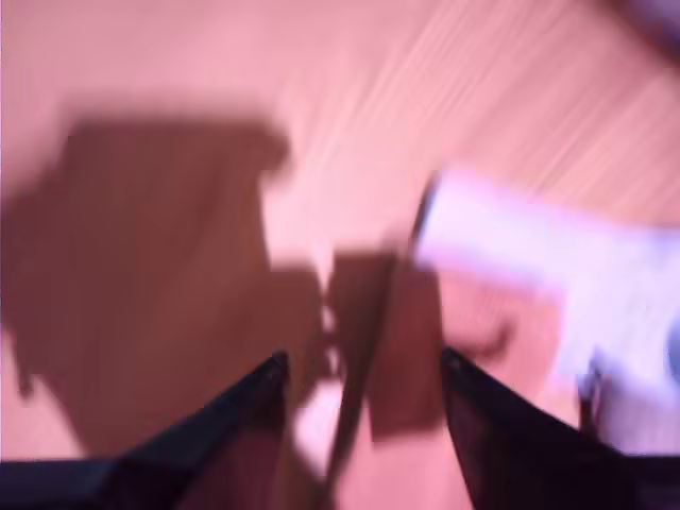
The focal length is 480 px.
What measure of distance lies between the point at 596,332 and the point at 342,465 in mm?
124

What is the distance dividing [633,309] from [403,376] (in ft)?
0.356

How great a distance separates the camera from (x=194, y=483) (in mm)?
77

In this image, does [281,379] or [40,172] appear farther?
[40,172]

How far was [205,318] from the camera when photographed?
7.64 inches

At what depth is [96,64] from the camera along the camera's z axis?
19.4cm

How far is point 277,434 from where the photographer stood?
11.8 centimetres

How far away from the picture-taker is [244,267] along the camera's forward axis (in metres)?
0.197

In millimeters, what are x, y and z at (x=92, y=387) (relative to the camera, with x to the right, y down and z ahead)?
(-99, 49, 188)

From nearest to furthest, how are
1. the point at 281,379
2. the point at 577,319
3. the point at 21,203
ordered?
the point at 281,379 → the point at 21,203 → the point at 577,319

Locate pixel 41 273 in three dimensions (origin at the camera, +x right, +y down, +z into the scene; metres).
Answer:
(-0.119, 0.005, 0.188)

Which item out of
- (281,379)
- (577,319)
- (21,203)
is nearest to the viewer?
(281,379)

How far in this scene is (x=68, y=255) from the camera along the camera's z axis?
190 millimetres

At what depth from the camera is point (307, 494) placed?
19.4 centimetres

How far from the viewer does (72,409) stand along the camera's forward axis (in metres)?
0.186

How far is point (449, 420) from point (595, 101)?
170 millimetres

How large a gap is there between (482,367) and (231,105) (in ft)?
0.500

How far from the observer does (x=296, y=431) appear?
19.5cm

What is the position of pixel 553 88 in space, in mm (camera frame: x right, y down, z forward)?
(92, -77, 216)

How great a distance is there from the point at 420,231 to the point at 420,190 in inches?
0.69

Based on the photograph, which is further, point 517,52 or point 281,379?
point 517,52

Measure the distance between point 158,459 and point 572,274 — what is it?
18.9 cm

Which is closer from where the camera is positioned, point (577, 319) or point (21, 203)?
point (21, 203)
